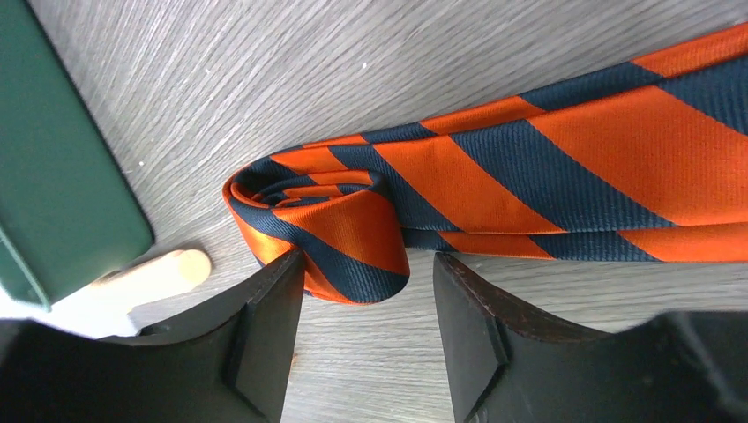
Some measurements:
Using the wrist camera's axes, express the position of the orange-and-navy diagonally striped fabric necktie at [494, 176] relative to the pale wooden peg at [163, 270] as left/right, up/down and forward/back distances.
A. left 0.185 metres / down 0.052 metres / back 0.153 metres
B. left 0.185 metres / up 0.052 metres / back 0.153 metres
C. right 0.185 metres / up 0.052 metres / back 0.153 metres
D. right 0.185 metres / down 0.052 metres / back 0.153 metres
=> C
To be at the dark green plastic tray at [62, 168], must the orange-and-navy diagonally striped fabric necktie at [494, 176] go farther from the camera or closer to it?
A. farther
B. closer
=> A
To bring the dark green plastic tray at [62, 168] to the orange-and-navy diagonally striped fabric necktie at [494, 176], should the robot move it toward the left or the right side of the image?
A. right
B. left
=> A
